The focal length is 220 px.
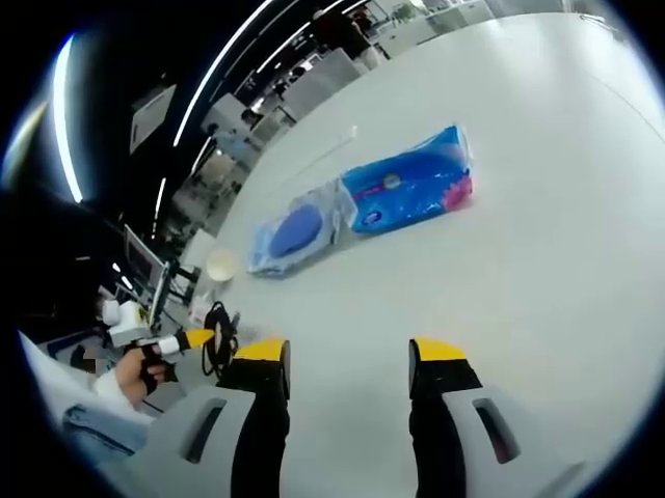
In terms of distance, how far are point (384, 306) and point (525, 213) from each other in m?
0.133

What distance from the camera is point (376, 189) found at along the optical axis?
0.737 feet

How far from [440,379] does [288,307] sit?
0.213 m

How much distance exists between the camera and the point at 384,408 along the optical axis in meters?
0.119

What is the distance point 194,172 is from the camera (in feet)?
14.340

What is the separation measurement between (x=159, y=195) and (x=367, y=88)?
5.948 m

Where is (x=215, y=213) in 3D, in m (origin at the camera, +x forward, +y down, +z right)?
(4.716, -0.718, -3.214)

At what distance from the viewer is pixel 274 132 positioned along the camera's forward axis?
2.665 meters

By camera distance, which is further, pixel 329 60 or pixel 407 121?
pixel 329 60

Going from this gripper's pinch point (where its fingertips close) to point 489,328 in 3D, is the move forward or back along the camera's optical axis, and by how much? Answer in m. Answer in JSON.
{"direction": "back", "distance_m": 0.021}

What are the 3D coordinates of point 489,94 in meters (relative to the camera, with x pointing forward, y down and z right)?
(0.198, -0.200, 0.196)

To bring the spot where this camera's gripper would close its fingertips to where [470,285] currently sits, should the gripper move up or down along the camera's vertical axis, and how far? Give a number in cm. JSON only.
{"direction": "up", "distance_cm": 2.6}

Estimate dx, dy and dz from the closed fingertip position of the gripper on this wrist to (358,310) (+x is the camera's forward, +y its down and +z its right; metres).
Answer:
(0.054, 0.003, 0.000)

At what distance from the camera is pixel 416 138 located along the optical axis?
0.253 m

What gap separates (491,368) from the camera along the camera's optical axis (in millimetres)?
92

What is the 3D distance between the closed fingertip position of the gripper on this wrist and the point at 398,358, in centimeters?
3.8

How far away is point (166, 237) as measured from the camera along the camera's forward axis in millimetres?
4160

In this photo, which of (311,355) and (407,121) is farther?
(407,121)

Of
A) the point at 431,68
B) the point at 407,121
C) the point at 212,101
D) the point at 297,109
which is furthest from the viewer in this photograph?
the point at 212,101

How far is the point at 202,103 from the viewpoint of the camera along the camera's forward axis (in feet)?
11.857

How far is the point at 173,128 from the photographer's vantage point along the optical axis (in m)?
3.308

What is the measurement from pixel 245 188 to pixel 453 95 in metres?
0.899

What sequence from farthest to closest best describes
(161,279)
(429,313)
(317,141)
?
(161,279) → (317,141) → (429,313)

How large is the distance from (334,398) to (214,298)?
424mm

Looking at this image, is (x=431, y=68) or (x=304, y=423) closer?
(x=304, y=423)

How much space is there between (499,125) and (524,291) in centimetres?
18.2

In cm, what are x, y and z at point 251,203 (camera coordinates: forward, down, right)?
(64.9, -12.3, -29.9)
